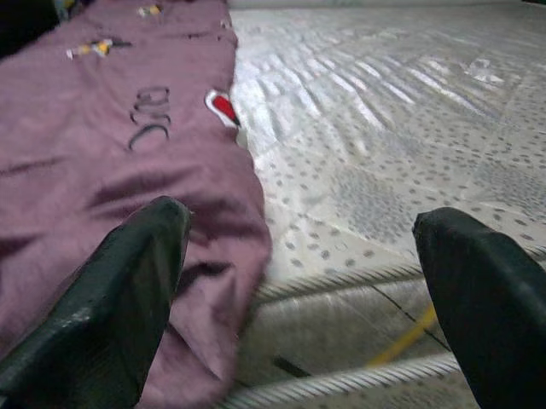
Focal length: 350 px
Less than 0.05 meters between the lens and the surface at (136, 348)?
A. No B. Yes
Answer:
A
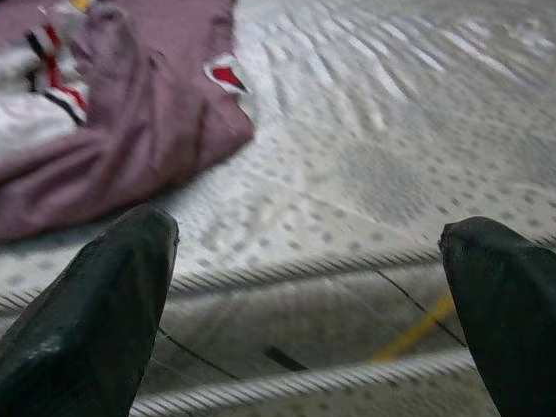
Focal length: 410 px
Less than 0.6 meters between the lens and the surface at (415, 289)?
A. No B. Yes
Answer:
B
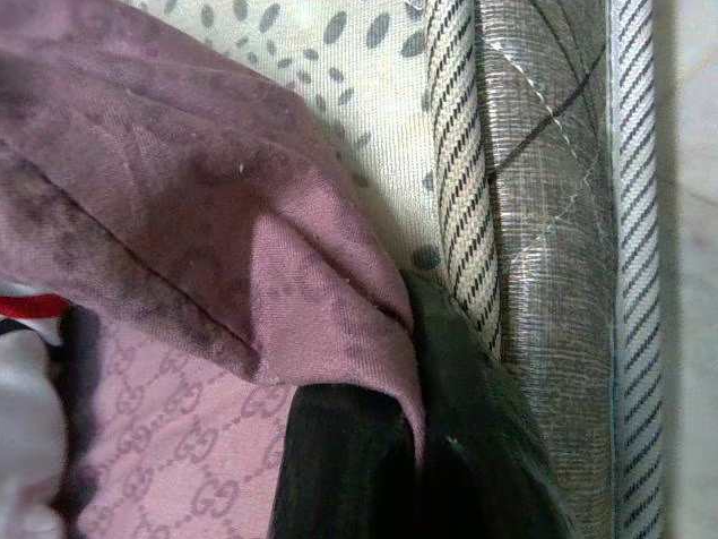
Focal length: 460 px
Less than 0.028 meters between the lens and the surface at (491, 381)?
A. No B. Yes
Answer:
A
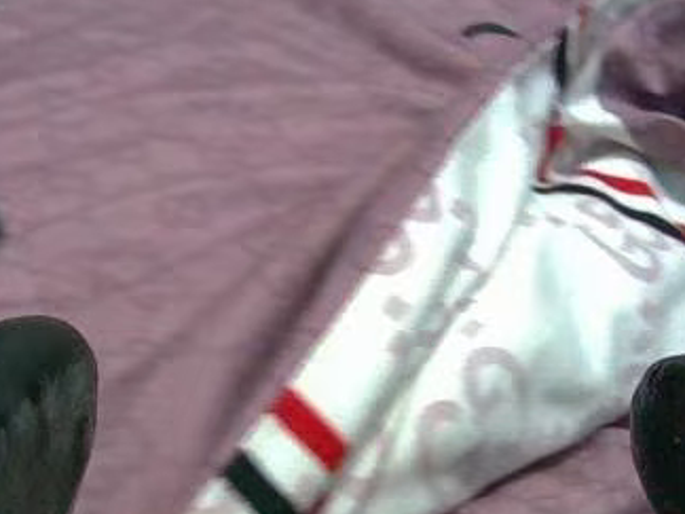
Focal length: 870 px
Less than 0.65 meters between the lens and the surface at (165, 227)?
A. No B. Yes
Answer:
B
